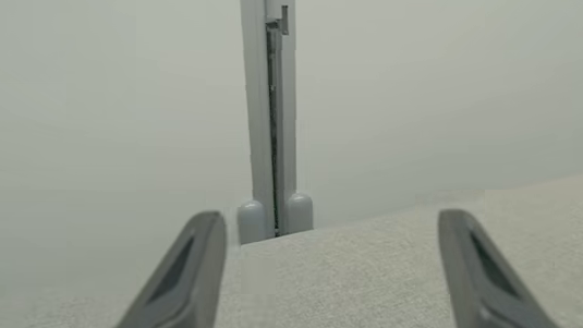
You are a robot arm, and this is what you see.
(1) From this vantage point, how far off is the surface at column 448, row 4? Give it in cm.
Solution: 76.8 cm
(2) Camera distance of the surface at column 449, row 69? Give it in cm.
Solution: 80.8 cm
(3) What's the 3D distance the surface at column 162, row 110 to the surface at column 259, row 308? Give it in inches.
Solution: 16.4 in
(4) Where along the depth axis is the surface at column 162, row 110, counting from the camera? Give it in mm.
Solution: 702 mm
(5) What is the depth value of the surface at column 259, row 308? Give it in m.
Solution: 0.346 m
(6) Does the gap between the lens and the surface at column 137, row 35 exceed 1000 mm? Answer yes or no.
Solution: no
